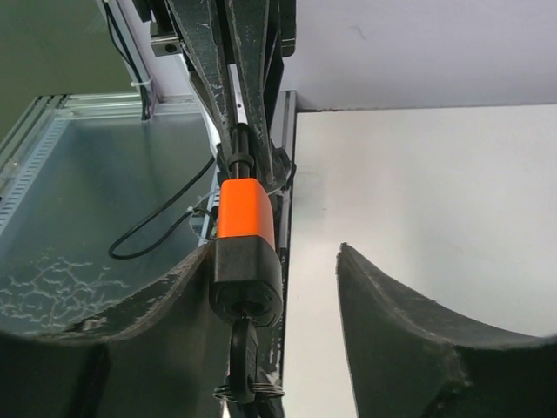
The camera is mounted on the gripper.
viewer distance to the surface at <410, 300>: 0.089 m
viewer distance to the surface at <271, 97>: 0.195 m
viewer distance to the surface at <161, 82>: 0.757 m
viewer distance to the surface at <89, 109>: 0.786 m
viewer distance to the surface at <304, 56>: 0.698 m
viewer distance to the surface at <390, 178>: 0.593 m
